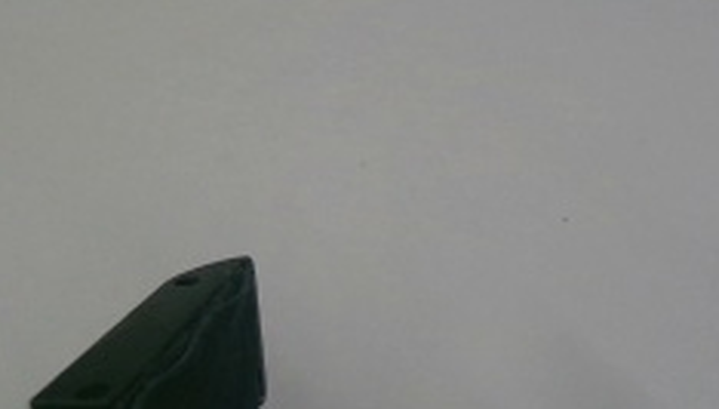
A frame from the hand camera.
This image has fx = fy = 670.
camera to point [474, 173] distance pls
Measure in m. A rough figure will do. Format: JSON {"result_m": 0.20}
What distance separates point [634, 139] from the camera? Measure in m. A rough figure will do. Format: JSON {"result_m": 0.23}
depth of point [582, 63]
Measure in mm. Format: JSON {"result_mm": 259}
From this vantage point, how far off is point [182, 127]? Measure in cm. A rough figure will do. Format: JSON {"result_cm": 19}
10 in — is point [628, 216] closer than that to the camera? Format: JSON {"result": true}
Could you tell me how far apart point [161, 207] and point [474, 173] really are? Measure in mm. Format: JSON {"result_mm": 87}
